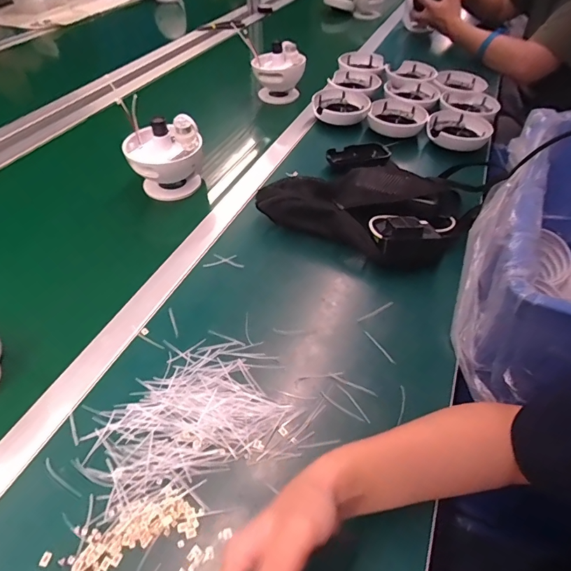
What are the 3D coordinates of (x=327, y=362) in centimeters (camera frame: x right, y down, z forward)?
(4.6, 8.5, 43.7)

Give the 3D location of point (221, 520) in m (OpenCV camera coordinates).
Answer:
(-0.053, 0.196, 0.333)

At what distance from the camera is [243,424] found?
38.8 cm

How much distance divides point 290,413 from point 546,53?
1126 millimetres

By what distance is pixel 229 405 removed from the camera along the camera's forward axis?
398 mm

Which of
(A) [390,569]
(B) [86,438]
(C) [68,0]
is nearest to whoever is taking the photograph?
(A) [390,569]

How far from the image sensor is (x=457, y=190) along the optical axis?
22.48 inches

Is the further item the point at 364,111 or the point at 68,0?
the point at 68,0

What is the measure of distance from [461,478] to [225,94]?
971 millimetres

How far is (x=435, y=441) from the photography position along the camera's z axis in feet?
1.037

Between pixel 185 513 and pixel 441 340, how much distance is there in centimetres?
32.5

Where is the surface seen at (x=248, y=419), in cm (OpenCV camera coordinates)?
(-3.7, 13.2, 39.2)

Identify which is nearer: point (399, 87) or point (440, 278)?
point (440, 278)

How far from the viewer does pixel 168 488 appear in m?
0.347

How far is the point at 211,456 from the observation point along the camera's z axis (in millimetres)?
368

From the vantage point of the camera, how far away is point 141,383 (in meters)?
0.417

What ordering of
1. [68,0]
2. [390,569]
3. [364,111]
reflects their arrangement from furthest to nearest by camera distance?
[68,0] → [364,111] → [390,569]

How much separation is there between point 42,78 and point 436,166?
1.745 m

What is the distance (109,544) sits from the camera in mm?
319

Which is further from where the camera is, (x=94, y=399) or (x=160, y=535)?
(x=94, y=399)

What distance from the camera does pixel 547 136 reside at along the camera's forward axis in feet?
1.836

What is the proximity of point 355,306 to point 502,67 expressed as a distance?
3.653 feet

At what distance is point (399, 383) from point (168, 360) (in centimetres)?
25.0
